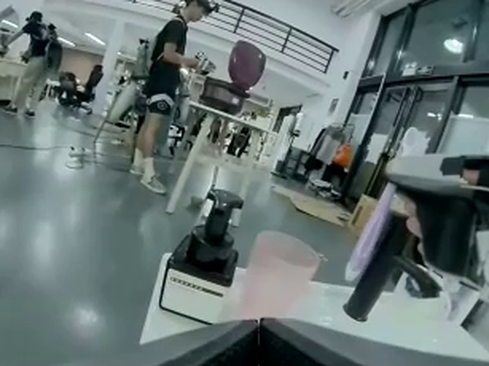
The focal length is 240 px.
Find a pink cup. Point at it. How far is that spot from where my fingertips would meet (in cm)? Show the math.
Where the fingertips would meet: at (270, 308), depth ≈ 11.0 cm
Pink cup: at (279, 264), depth ≈ 24.0 cm
Forward = object depth - fingertip depth = 24.0 - 11.0 = 13.0 cm
Right of the fingertips ≈ 1.8 cm
Down from the fingertips ≈ 1.5 cm
Total distance = sqrt(forward^2 + right^2 + down^2) = sqrt(13.0^2 + 1.8^2 + 1.5^2) = 13.2 cm
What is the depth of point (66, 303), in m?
0.664
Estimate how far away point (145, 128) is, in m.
1.870
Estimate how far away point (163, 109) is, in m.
1.808
